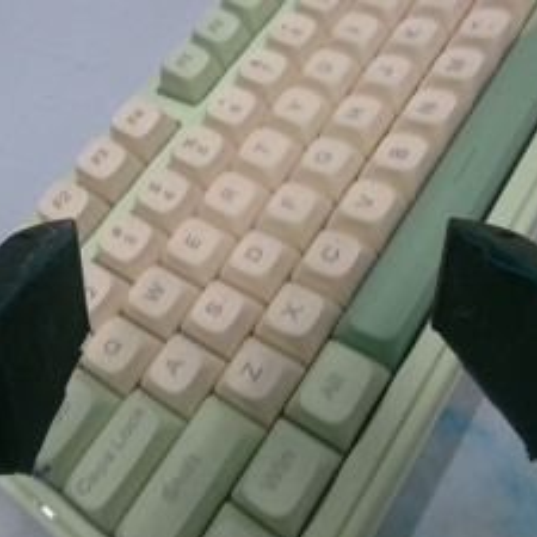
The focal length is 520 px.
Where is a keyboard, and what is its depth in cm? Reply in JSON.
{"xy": [337, 125], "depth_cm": 15.9}
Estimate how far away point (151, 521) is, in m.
0.118
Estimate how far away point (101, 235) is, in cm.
16.5
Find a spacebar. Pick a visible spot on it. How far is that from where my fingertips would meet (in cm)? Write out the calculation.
Where the fingertips would meet: at (257, 264), depth ≈ 10.8 cm
Spacebar: at (380, 325), depth ≈ 12.7 cm
Forward = object depth - fingertip depth = 12.7 - 10.8 = 1.9 cm
Right of the fingertips ≈ 3.1 cm
Down from the fingertips ≈ 1.4 cm
Straight-line distance = sqrt(forward^2 + right^2 + down^2) = sqrt(1.9^2 + 3.1^2 + 1.4^2) = 3.9 cm
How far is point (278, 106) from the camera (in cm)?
16.7
